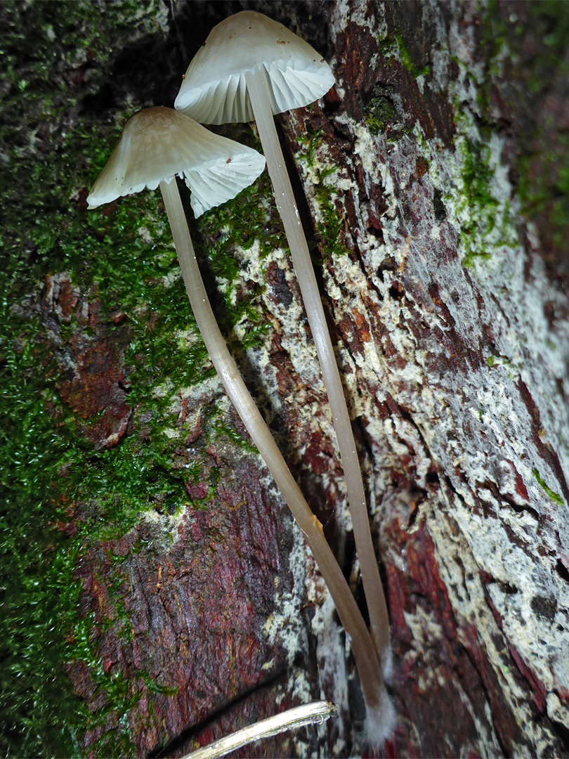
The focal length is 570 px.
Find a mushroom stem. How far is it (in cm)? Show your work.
Pixel: (322, 353)
Endpoints: (258, 67), (386, 654)
Size in the image = √((386 - 258)² + (654 - 67)²) = 601 px
Real size ≈ 8.9 cm
Distance from the camera = focal length · real size / size in the image = 570 · 8.9 / 601 = 8.4 cm
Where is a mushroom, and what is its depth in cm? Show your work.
Pixel: (261, 93)
Endpoints: (238, 15), (388, 657)
Size in the image = √((388 - 238)² + (657 - 15)²) = 659 px
Real size ≈ 9.4 cm
Distance from the camera = focal length · real size / size in the image = 570 · 9.4 / 659 = 8.1 cm
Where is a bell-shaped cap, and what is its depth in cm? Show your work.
Pixel: (173, 157)
Endpoints: (108, 159), (263, 164)
Size in the image = √((263 - 108)² + (164 - 159)²) = 155 px
Real size ≈ 2.1 cm
Distance from the camera = focal length · real size / size in the image = 570 · 2.1 / 155 = 7.7 cm
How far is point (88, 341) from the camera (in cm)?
8.8
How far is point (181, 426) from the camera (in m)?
0.090
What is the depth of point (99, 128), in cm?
8.6
